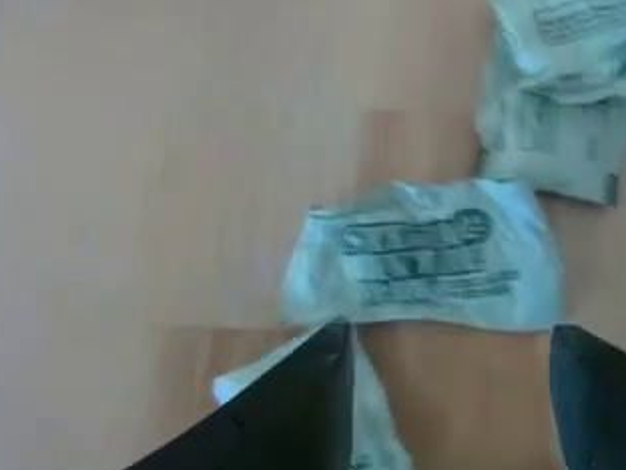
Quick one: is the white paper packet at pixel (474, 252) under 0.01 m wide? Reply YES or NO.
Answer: NO
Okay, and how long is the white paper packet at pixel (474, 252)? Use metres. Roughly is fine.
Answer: 0.05
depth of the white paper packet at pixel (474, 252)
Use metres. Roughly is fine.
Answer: 0.13
